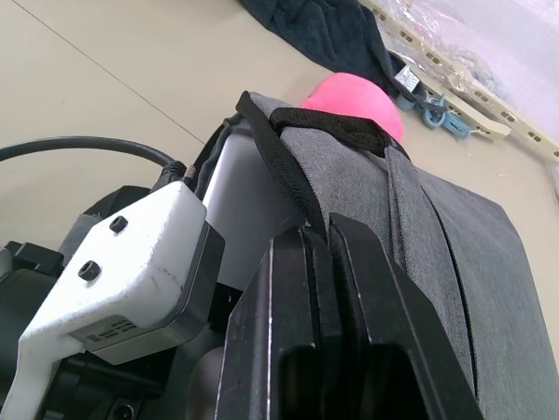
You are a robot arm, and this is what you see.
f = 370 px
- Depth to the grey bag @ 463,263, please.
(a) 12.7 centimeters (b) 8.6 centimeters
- a
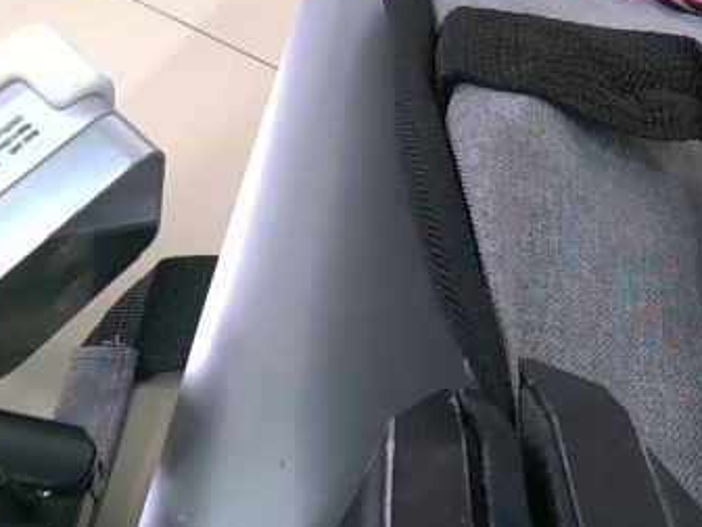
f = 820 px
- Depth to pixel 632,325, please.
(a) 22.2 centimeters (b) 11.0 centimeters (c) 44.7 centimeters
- b
